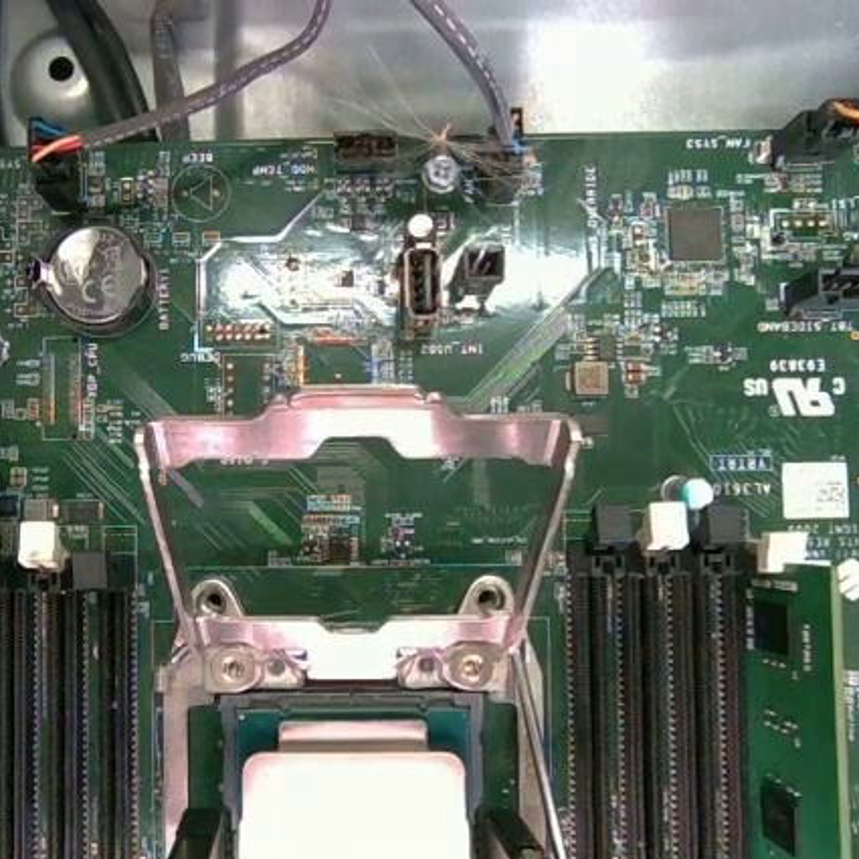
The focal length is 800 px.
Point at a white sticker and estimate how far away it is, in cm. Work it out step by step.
Location: (811, 490)
Endpoints: (783, 492), (848, 488)
Span in the image = sqrt((848 - 783)^2 + (492 - 488)^2) = 65 px
True span ≈ 1.3 cm
Depth = focal length * true span / span in the image = 800 * 1.3 / 65 = 16.0 cm
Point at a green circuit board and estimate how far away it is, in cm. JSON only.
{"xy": [682, 405], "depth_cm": 16.2}
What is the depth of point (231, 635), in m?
0.155
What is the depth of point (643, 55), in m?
0.179
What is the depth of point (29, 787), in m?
0.159
